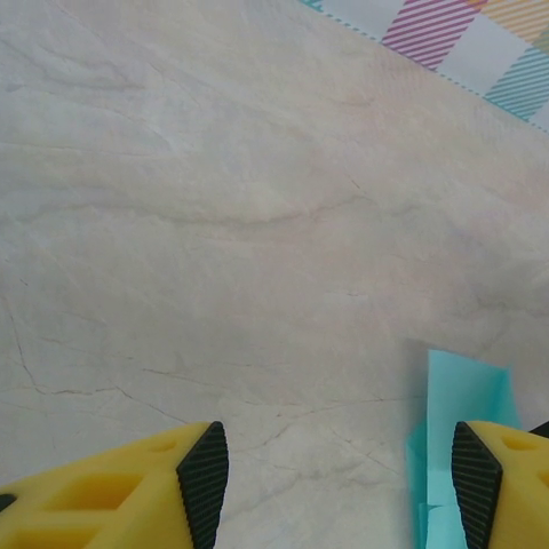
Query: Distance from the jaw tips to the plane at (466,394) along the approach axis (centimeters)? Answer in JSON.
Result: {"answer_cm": 19.0}
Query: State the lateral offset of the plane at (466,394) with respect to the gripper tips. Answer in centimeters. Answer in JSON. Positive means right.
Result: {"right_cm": 9.6}
